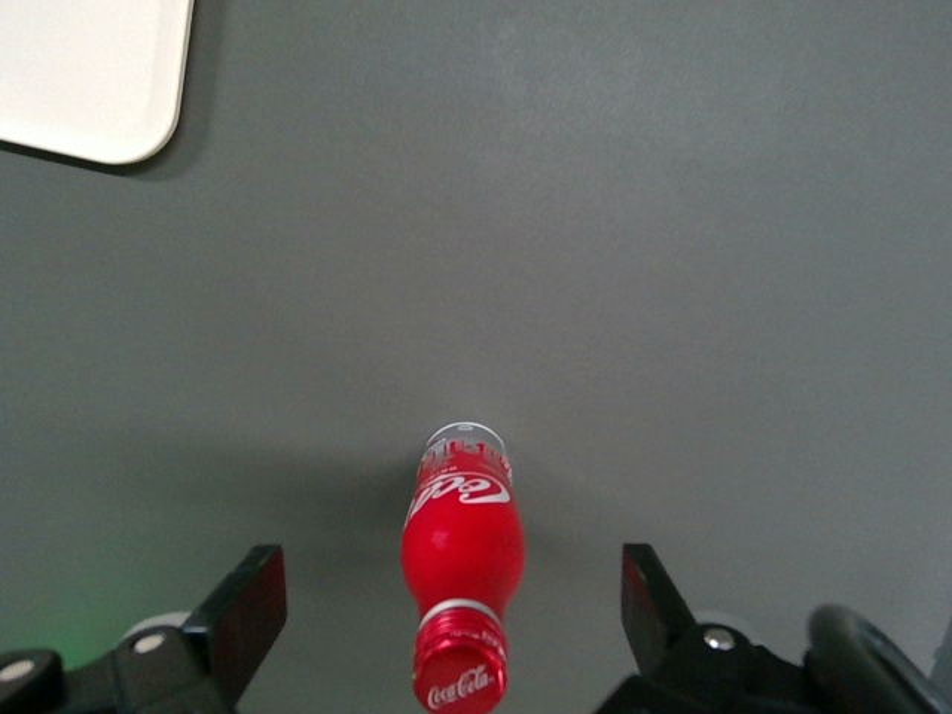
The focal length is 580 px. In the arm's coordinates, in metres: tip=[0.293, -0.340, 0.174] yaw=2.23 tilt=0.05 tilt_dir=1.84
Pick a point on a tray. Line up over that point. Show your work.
Tray: pixel (91, 75)
Where the gripper would land: (453, 403)
Gap right in the picture ≈ -0.182 m
Gap up in the picture ≈ 0.181 m
Picture right, in the arm's axes = (cos(yaw), sin(yaw)) = (cos(2.23), sin(2.23)) = (-0.612, 0.790)
Picture up, in the arm's axes = (-sin(yaw), cos(yaw)) = (-0.790, -0.612)
Move = gap right · picture right + gap up · picture up = -0.182 · (-0.612, 0.790) + 0.181 · (-0.790, -0.612) = (-0.032, -0.255) m
New position = tip + move = (0.293, -0.340) + (-0.032, -0.255) = (0.261, -0.595) m
Length of the move = √((-0.032)² + (-0.255)²) = 0.257 m
Lined up to begin with (within 0.02 m)? 0.257 ≥ 0.02, so no
